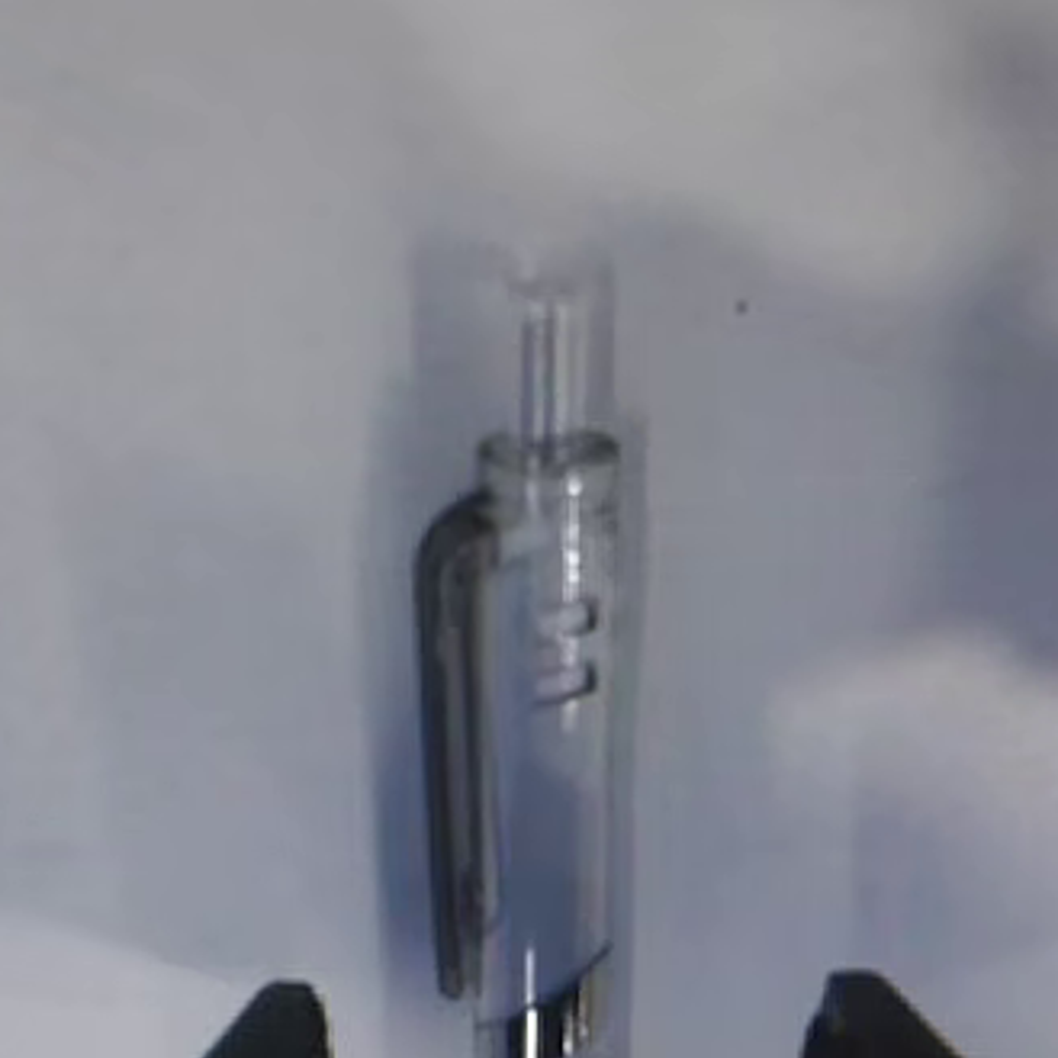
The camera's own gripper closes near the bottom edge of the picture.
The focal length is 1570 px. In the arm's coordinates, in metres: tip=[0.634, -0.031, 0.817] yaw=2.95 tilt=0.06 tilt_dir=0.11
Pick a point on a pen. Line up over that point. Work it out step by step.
Pen: at (516, 580)
Going straight down, the gripper lands at: (557, 963)
Gap right in the picture ≈ -0.003 m
Gap up in the picture ≈ 0.032 m
Picture right, in the arm's axes = (cos(yaw), sin(yaw)) = (cos(2.95), sin(2.95)) = (-0.982, 0.190)
Picture up, in the arm's axes = (-sin(yaw), cos(yaw)) = (-0.190, -0.982)
Move = gap right × picture right + gap up × picture up = -0.003 × (-0.982, 0.190) + 0.032 × (-0.190, -0.982) = (-0.003, -0.032) m
Target = tip + move = (0.634, -0.031) + (-0.003, -0.032) = (0.631, -0.063) m
Length of the move = √((-0.003)² + (-0.032)²) = 0.032 m
Lined up before moving (within 0.02 m)? 0.032 ≥ 0.02, so no
